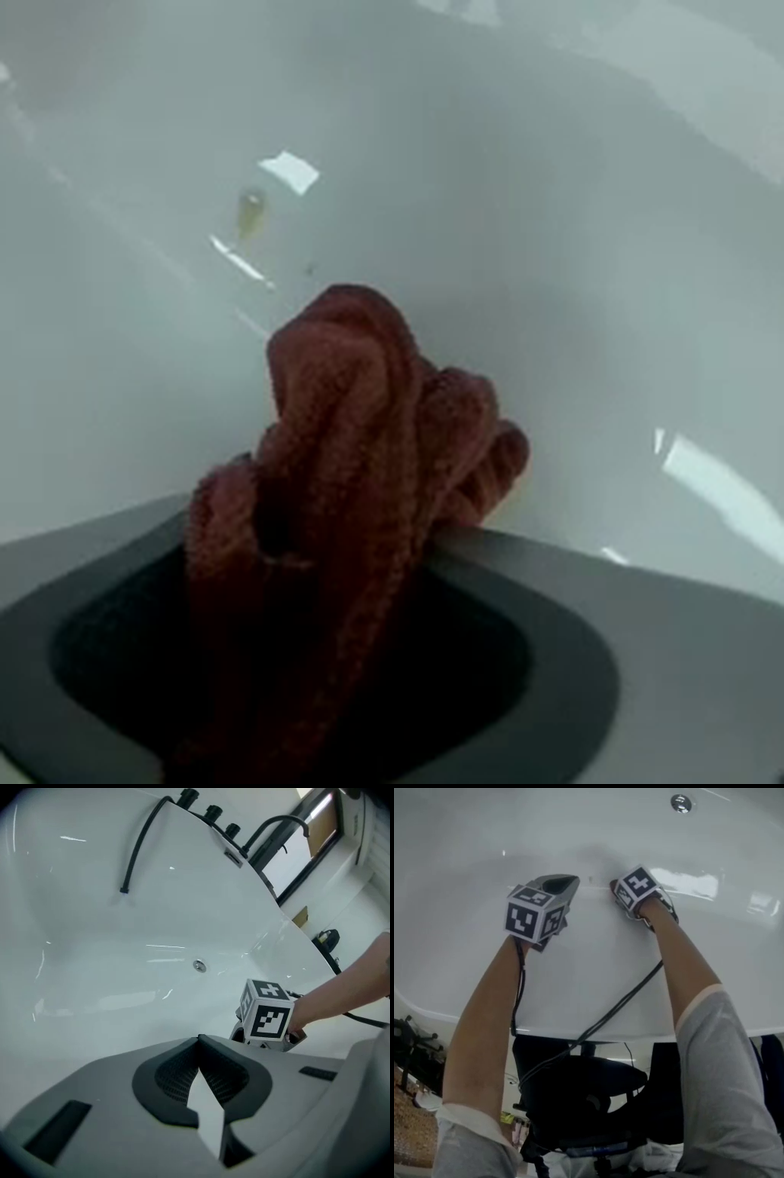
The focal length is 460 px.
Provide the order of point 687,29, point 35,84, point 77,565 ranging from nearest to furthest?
point 77,565, point 687,29, point 35,84

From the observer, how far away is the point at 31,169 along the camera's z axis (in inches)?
6.98

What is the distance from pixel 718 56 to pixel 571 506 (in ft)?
0.478

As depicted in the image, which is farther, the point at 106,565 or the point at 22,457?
the point at 22,457

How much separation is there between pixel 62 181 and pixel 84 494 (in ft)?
0.525

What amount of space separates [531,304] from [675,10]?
0.335 feet

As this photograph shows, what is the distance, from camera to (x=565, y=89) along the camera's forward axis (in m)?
0.121

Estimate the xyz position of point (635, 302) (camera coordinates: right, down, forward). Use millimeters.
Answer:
(74, -24, 133)

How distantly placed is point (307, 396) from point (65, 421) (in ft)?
0.566

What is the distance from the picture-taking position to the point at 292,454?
3.61 inches

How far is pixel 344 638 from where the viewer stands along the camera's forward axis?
8.6 cm

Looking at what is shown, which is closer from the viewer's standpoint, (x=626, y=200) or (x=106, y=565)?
(x=106, y=565)

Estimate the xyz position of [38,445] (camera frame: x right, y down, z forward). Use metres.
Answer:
(-0.175, 0.036, 0.196)

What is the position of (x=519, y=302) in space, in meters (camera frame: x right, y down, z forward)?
(0.041, -0.028, 0.147)

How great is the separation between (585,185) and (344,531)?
117 millimetres

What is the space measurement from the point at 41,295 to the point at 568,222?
0.761 feet

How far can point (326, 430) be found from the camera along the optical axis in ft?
0.300

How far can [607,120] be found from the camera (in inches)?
4.70

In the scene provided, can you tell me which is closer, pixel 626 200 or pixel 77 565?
pixel 77 565

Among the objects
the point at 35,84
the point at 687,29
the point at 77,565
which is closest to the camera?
the point at 77,565

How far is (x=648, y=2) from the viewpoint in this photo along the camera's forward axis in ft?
0.333

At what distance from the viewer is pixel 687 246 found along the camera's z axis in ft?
0.398

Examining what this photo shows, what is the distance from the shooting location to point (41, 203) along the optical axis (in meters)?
0.180
